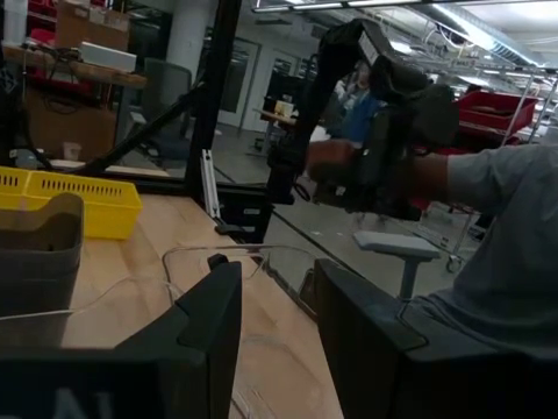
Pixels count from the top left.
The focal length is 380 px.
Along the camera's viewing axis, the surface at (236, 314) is 3.6 inches out.
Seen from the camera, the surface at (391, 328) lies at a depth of 2.6 inches.
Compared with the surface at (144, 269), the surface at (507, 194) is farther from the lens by 4.2 inches.
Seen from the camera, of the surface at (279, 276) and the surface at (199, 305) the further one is the surface at (279, 276).
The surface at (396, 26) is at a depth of 186.9 inches.
